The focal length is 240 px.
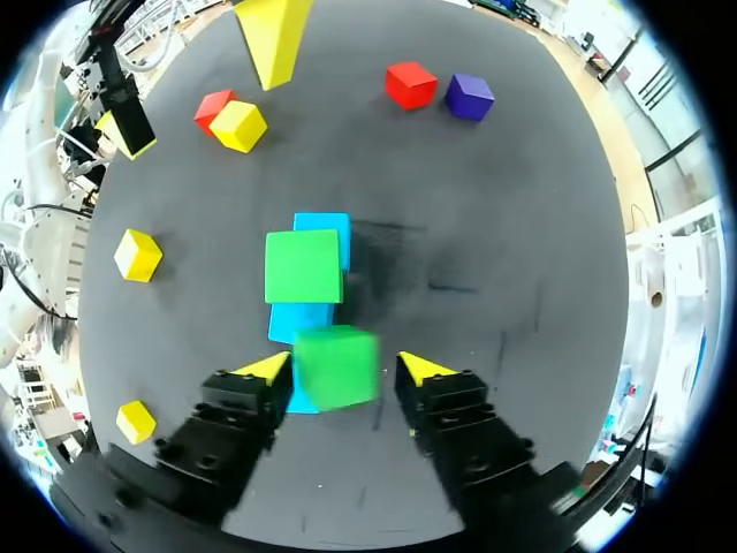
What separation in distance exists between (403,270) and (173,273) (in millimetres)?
176

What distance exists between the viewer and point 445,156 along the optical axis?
16.3cm

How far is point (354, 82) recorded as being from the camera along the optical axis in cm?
17.6

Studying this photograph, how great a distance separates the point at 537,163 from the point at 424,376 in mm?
214

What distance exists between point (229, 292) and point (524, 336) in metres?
0.216

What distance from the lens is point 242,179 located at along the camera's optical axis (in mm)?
166

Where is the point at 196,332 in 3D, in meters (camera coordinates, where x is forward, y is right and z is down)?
(0.151, -0.117, 0.048)

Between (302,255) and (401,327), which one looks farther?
(401,327)

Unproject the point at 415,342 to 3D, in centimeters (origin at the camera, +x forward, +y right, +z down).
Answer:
(14.6, 4.0, 4.7)

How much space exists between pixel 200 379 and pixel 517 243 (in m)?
0.261

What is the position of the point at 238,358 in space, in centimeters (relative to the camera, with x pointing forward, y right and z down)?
(14.7, -7.9, 6.3)

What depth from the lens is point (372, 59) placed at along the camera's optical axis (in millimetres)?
181

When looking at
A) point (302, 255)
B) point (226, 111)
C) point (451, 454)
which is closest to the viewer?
point (451, 454)

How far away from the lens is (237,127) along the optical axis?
0.460ft

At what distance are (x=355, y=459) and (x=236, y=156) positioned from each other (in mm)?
251

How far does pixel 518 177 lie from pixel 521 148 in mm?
37

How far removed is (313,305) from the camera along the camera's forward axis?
12.1 centimetres

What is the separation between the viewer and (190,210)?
0.164 meters

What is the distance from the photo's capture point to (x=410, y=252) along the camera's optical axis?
0.154 m

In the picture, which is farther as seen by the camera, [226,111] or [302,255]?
[226,111]

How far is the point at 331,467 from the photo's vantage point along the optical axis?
134 millimetres

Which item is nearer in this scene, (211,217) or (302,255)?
(302,255)

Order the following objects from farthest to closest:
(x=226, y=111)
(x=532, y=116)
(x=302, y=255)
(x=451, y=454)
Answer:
(x=532, y=116) > (x=226, y=111) > (x=302, y=255) > (x=451, y=454)
